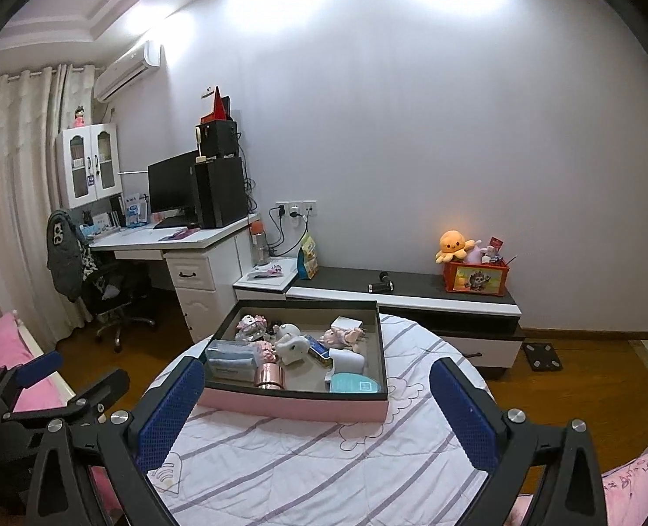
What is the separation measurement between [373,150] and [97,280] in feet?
6.154

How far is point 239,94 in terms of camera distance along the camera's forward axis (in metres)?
1.357

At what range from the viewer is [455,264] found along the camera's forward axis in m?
1.188

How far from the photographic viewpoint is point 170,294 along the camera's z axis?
2161 mm

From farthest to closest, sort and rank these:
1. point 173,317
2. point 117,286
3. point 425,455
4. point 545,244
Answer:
point 173,317
point 117,286
point 545,244
point 425,455

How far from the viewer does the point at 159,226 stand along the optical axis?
1.577 m

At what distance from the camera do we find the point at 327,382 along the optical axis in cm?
37.9

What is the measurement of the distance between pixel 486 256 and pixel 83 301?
2530 millimetres

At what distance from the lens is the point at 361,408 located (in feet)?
0.976

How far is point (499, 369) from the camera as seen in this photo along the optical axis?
3.672 ft

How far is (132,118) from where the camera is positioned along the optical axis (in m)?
1.604

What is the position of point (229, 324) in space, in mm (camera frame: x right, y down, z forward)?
(-178, 114, 477)

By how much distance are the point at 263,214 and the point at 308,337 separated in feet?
4.148

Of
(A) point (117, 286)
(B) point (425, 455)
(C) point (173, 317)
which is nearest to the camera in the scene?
(B) point (425, 455)

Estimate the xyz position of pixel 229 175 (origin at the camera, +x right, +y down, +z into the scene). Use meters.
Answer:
(-0.503, -0.479, 1.350)

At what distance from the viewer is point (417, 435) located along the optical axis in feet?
0.911

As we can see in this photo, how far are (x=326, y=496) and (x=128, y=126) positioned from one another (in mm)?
2631

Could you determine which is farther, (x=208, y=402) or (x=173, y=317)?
(x=173, y=317)

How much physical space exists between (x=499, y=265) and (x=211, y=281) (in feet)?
4.651

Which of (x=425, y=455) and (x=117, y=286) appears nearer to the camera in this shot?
(x=425, y=455)

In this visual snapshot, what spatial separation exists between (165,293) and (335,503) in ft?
8.003

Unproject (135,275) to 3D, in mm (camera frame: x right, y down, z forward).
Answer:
(-1358, 66, 1606)

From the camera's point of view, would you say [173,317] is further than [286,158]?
Yes
